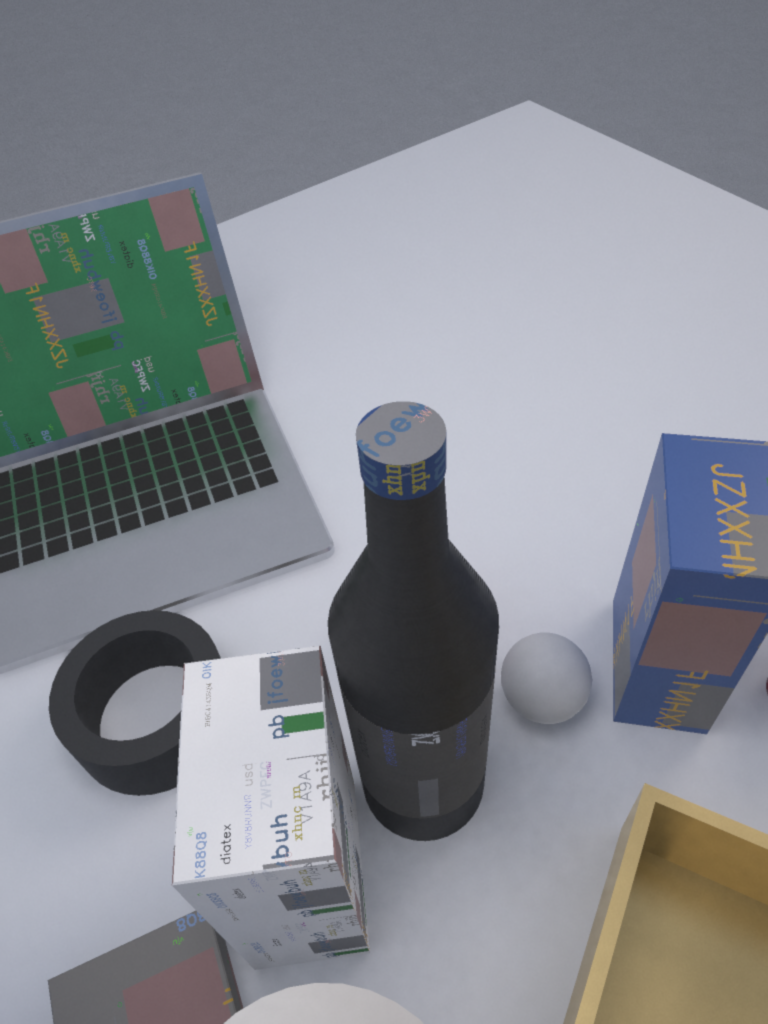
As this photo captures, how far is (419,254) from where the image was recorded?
86.5 centimetres

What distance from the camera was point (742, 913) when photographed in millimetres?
426

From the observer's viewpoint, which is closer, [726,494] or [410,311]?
[726,494]

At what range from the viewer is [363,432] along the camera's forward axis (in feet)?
0.850

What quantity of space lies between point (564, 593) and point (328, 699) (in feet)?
0.849

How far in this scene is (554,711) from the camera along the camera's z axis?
47.2cm

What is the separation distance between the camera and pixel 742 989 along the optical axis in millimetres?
404

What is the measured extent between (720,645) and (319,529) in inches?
11.95

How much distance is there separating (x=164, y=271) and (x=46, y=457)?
190 millimetres

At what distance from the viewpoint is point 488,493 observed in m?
0.635

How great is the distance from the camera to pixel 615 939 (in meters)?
0.362

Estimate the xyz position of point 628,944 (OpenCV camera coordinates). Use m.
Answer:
(0.131, 0.233, 0.420)

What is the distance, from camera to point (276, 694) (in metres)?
0.345

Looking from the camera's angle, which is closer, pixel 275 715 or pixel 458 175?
pixel 275 715

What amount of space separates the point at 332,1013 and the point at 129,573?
43.9 cm

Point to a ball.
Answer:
(546,678)

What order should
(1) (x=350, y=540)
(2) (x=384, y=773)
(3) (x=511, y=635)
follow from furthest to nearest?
(1) (x=350, y=540)
(3) (x=511, y=635)
(2) (x=384, y=773)

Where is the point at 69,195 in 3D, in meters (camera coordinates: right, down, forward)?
(-0.925, -0.931, 2.300)
